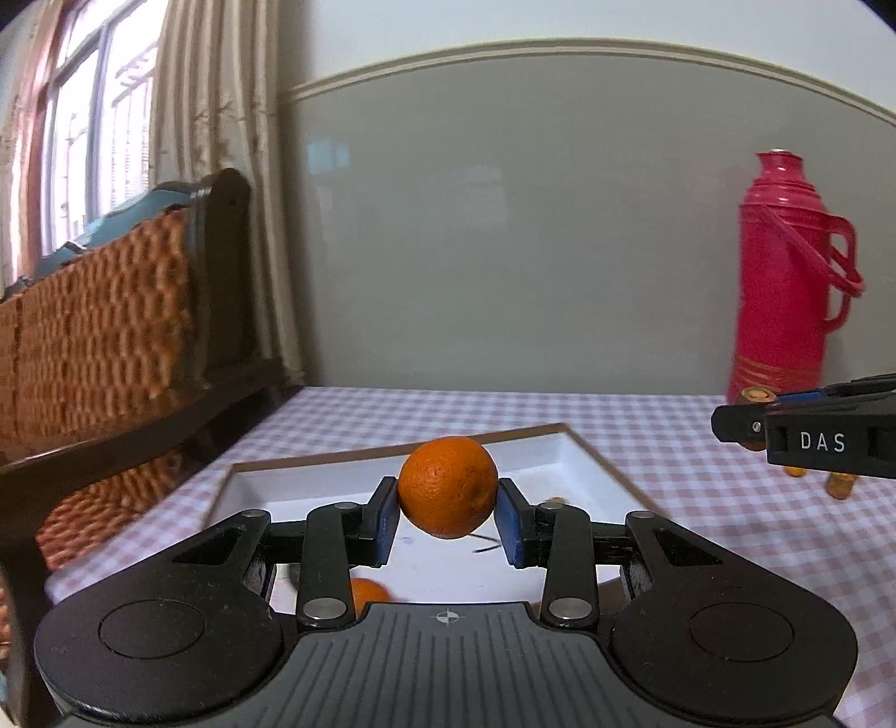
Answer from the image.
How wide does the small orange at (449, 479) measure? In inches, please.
Maybe 1.4 in.
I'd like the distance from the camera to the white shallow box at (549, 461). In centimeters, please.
41.1 cm or so.
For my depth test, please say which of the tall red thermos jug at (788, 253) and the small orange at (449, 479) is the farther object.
Farther: the tall red thermos jug
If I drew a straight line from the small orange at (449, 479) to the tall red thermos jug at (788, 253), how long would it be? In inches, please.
Looks like 20.3 in.
